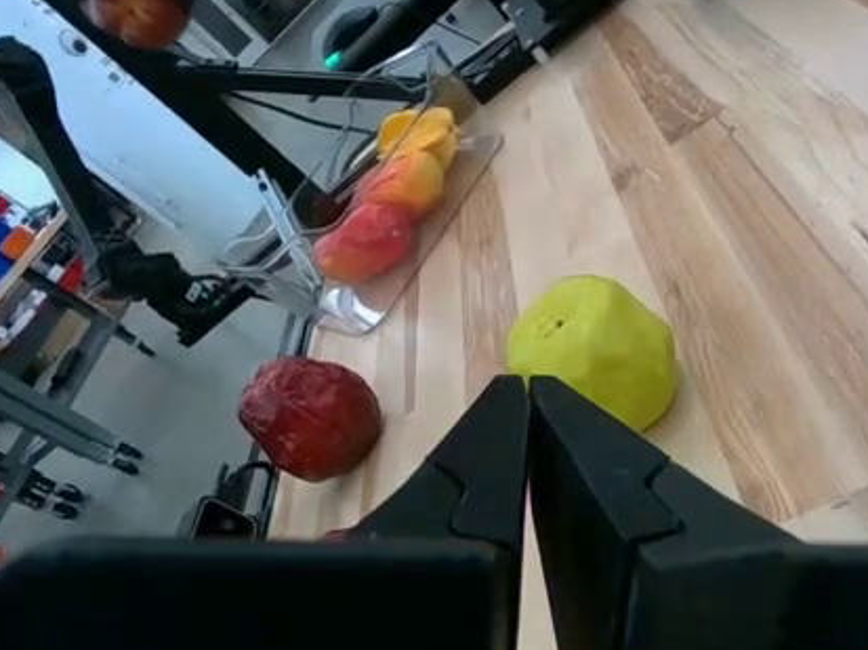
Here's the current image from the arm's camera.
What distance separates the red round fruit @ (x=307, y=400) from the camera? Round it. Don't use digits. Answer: Forty-two centimetres
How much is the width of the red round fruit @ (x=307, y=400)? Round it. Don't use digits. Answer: Nine centimetres
